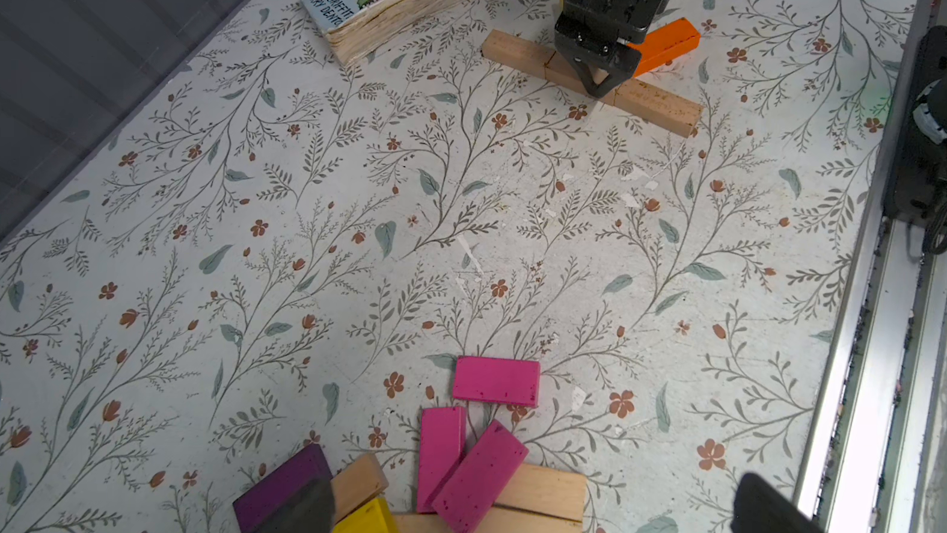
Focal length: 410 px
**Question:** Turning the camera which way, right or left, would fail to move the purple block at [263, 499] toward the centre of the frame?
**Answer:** right

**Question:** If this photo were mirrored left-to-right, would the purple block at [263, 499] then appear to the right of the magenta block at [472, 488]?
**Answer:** yes

